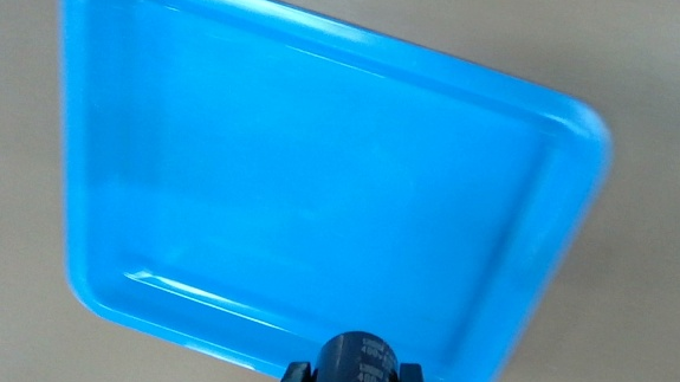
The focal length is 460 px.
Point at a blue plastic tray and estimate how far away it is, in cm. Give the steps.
Position in the image: (292, 176)
Edges: (65, 121), (547, 274)
Span in pixels = √((547 - 65)² + (274 - 121)²) = 506 px
Physical span ≈ 33.2 cm
Distance from the camera = focal length × physical span / span in pixels = 460 × 33.2 / 506 = 30.2 cm
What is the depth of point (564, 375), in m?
0.36
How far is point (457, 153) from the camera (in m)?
0.30
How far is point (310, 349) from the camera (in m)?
0.37
